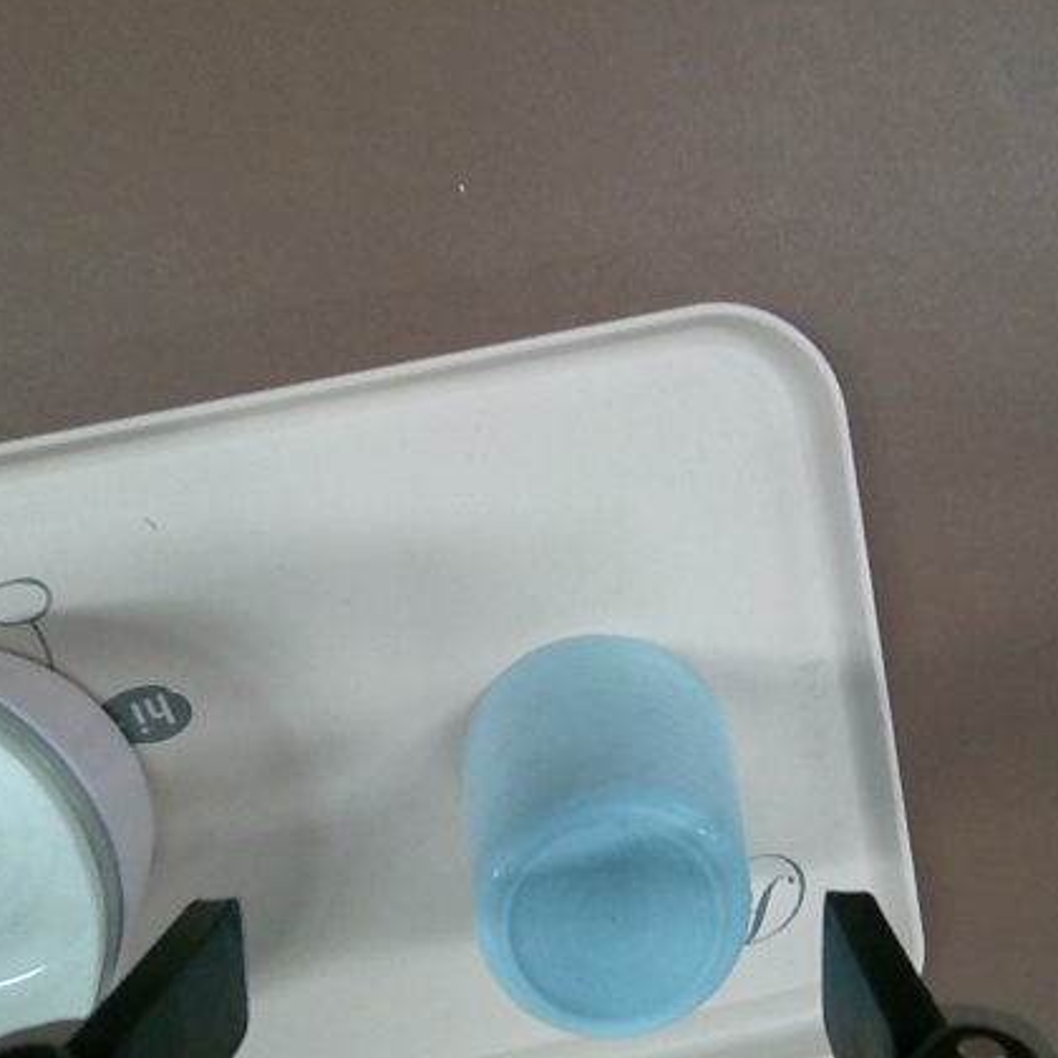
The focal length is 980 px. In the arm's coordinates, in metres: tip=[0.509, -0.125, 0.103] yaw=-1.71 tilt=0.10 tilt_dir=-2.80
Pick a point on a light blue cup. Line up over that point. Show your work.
Light blue cup: at (600, 792)
Going straight down, the gripper lands at: (540, 859)
Offset right in the image ≈ 0.012 m
Offset up in the image ≈ 0.010 m
Image right, in the arm's axes = (cos(yaw), sin(yaw)) = (cos(-1.71), sin(-1.71)) = (-0.139, -0.990)
Image up, in the arm's axes = (-sin(yaw), cos(yaw)) = (0.990, -0.139)
Move = offset right · image right + offset up · image up = 0.012 · (-0.139, -0.990) + 0.010 · (0.990, -0.139) = (0.008, -0.013) m
New position = tip + move = (0.509, -0.125) + (0.008, -0.013) = (0.517, -0.138) m
Distance to move = √(0.008² + (-0.013)²) = 0.015 m
Already lined up (within 0.02 m)? 0.015 < 0.02, so yes
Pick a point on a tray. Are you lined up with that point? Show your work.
Tray: at (293, 578)
Going straight down, the gripper lands at: (540, 859)
Offset right in the image ≈ -0.066 m
Offset up in the image ≈ 0.036 m
Image right, in the arm's axes = (cos(yaw), sin(yaw)) = (cos(-1.71), sin(-1.71)) = (-0.139, -0.990)
Image up, in the arm's axes = (-sin(yaw), cos(yaw)) = (0.990, -0.139)
Move = offset right · image right + offset up · image up = -0.066 · (-0.139, -0.990) + 0.036 · (0.990, -0.139) = (0.045, 0.060) m
New position = tip + move = (0.509, -0.125) + (0.045, 0.060) = (0.554, -0.065) m
Distance to move = √(0.045² + 0.060²) = 0.075 m
Lined up (within 0.02 m)? 0.075 ≥ 0.02, so no
